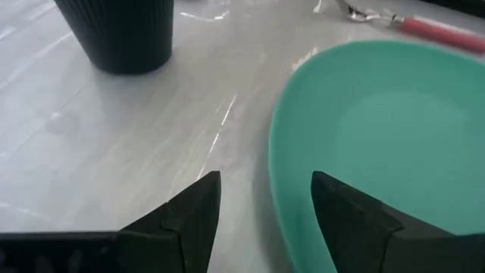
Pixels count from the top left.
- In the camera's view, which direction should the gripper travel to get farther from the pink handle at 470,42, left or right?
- left
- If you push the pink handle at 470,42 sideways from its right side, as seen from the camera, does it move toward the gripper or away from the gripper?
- toward the gripper
